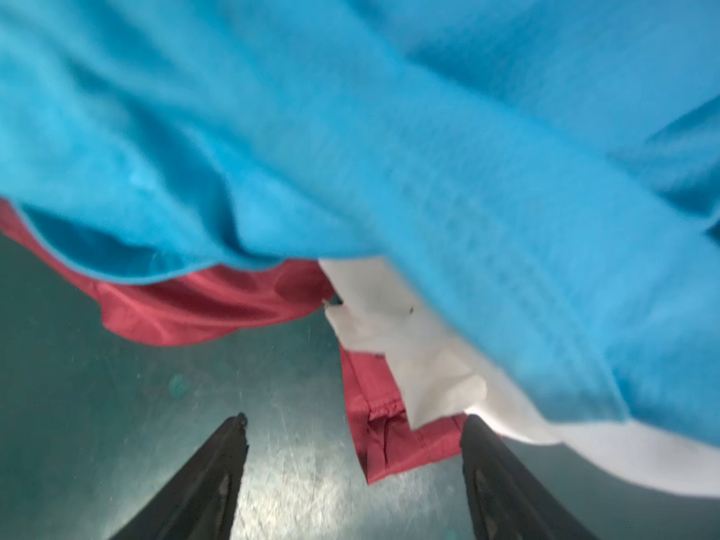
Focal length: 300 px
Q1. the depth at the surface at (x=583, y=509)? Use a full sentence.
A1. Relative to the camera, the surface at (x=583, y=509) sits at a depth of 23.5 cm.

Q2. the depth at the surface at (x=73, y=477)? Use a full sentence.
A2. Relative to the camera, the surface at (x=73, y=477) sits at a depth of 19.1 cm.

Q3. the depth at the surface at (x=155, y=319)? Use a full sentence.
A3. Relative to the camera, the surface at (x=155, y=319) sits at a depth of 16.0 cm.

